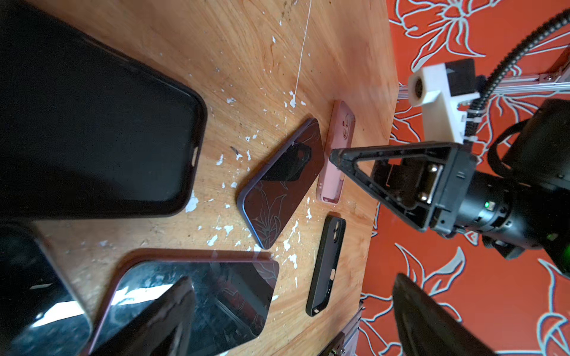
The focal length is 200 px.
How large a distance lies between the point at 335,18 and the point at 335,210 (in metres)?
0.28

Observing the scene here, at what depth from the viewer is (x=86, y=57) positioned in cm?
8.7

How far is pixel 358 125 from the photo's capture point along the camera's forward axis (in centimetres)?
40.7

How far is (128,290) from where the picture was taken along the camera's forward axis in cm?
11.0

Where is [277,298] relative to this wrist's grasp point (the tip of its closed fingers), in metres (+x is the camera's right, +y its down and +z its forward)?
(-0.014, 0.094, 0.149)

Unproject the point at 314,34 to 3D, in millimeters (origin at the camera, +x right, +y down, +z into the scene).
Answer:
(30, -152, 238)

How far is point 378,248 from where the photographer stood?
2.287 ft

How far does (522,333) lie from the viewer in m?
0.49

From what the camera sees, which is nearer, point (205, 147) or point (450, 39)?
point (205, 147)

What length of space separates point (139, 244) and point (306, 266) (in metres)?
0.23

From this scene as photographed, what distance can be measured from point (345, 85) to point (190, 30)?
25.9 cm

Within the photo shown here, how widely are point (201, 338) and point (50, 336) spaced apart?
3.45 inches

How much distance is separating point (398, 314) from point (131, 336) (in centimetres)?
10.1

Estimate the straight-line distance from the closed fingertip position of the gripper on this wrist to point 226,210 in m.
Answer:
0.09

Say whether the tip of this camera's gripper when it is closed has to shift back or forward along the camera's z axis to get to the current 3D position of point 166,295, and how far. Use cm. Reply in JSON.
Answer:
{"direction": "back", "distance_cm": 1.7}

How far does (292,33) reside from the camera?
0.20 m

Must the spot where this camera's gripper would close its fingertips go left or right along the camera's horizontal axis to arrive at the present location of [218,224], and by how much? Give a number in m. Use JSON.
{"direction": "left", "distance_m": 0.057}

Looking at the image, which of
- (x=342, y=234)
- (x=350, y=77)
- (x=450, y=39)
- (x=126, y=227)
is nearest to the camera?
(x=126, y=227)

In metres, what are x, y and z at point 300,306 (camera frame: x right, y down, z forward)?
(0.017, 0.188, 0.297)

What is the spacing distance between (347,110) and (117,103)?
0.994 feet

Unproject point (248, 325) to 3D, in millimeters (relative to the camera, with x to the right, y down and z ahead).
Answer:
(-39, 139, 192)

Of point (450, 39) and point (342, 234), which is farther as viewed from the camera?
point (450, 39)

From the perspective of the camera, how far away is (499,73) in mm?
174

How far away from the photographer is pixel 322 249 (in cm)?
32.0

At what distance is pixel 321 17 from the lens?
245mm

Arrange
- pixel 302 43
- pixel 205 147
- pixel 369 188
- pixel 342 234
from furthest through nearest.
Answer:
pixel 342 234, pixel 302 43, pixel 369 188, pixel 205 147
